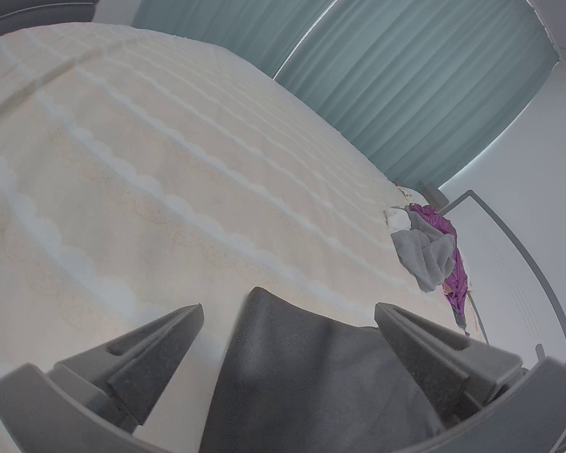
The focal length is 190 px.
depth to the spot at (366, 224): 346mm
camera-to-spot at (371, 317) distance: 190mm
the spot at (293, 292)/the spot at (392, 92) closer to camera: the spot at (293, 292)
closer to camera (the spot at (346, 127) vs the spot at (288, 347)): the spot at (288, 347)
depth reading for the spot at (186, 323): 78mm
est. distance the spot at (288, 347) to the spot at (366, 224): 300mm
